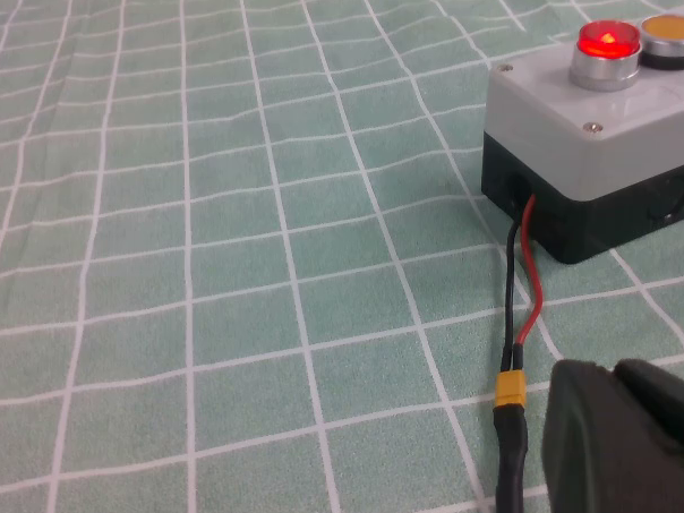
the yellow connector depth estimate (cm): 25.4
distance from camera to the spot at pixel (490,378) (cm): 26.7
dist the spot at pixel (94,289) to the spot at pixel (442,445) (cm): 18.1
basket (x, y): no basket in this image
